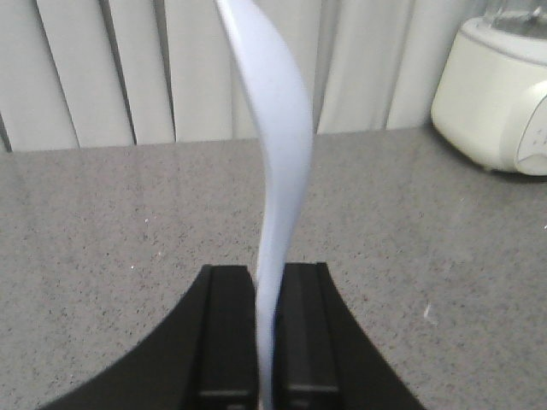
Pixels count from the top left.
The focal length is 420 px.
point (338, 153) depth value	66.6 centimeters
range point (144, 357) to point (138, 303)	37.3 centimeters
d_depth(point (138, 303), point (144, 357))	34.8 centimeters
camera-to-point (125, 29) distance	55.7 centimeters
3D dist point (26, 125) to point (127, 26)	21.3 centimeters
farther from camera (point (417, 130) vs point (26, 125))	point (417, 130)
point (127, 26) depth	55.4 centimeters
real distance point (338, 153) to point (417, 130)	16.7 centimeters
